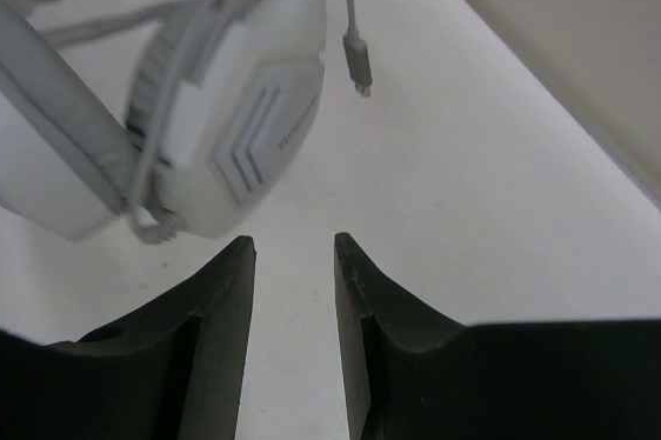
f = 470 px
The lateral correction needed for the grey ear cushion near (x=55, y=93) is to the left.
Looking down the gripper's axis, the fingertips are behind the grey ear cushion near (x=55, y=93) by 0.043m.
